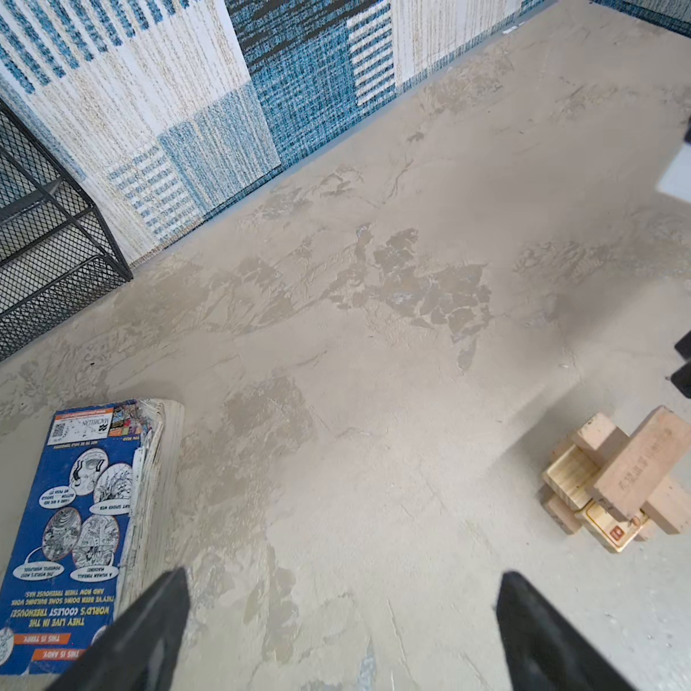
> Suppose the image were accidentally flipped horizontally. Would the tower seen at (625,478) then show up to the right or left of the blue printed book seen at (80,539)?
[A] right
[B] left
[B]
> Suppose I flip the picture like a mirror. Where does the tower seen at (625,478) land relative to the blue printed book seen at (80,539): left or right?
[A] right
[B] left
[B]
